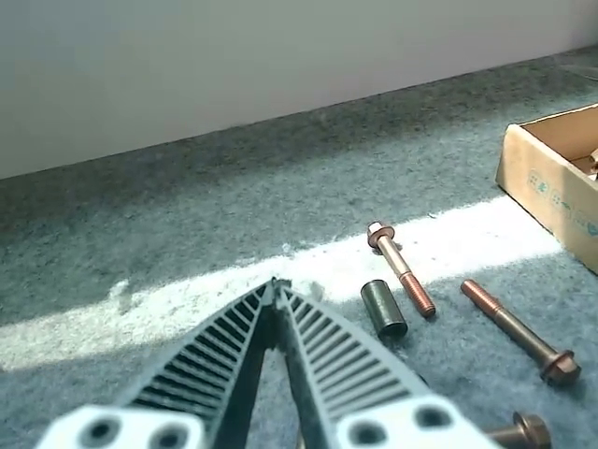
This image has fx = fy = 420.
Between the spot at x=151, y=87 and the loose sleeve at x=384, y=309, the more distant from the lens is the spot at x=151, y=87.
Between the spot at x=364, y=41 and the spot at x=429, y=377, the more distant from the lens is the spot at x=364, y=41.
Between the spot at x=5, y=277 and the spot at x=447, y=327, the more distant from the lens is the spot at x=5, y=277.
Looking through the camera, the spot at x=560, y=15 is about 46.4 cm away.
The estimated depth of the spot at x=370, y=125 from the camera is 42.5 cm.
